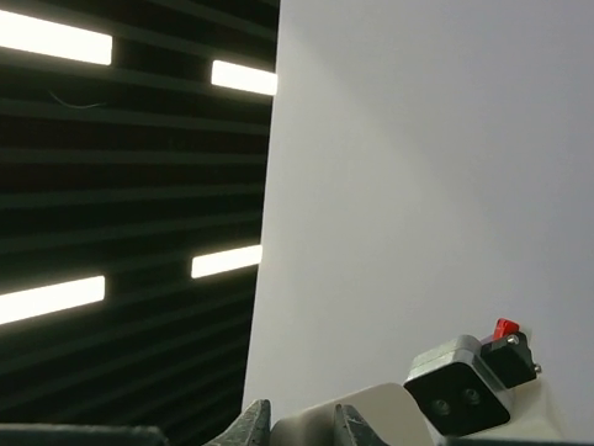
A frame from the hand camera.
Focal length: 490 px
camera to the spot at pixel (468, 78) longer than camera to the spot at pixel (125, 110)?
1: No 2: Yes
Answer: 1
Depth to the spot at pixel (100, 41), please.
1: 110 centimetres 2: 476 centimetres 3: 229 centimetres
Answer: 3
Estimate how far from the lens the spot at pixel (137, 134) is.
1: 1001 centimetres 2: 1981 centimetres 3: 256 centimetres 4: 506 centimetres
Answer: 3
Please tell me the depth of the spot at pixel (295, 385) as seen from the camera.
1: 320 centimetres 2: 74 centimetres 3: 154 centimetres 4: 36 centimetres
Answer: 2
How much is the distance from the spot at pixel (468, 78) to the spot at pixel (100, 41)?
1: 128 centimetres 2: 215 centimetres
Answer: 2
